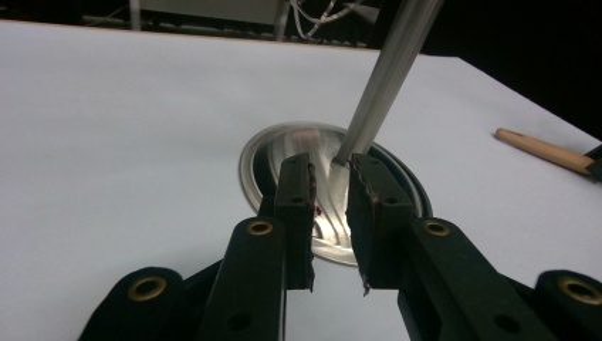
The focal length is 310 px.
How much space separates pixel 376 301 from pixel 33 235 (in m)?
0.174

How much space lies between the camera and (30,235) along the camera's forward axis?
145 millimetres

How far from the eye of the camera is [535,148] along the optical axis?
367 millimetres

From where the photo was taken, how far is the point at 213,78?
30.4cm

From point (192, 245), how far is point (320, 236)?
0.073 metres

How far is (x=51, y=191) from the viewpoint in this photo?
165 mm

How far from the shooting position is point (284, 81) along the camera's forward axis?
34.1 cm

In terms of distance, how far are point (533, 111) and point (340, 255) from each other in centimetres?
51.1

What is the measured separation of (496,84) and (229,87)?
51.6 cm

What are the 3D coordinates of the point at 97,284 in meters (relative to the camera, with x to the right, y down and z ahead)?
(-0.091, 0.051, 0.136)

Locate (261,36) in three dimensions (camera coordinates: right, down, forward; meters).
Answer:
(-0.269, -0.924, 2.112)

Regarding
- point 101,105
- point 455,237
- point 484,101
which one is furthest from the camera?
point 484,101

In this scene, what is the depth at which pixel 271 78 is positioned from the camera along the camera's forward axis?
1.112 ft

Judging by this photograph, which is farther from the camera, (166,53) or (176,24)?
(176,24)

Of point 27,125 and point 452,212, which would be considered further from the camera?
point 452,212

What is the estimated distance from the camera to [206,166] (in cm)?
21.0

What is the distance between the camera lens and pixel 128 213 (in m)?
0.167

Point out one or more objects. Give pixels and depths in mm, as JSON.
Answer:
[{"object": "pole", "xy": [386, 78], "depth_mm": 176}]
